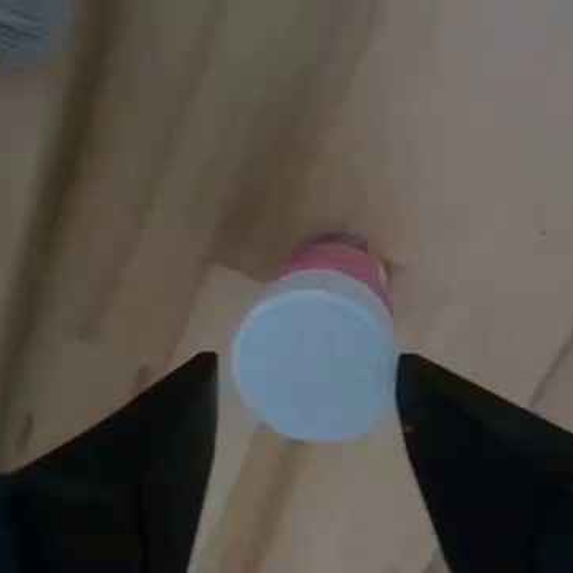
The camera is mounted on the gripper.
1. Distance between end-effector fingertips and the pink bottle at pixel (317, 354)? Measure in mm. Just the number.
9
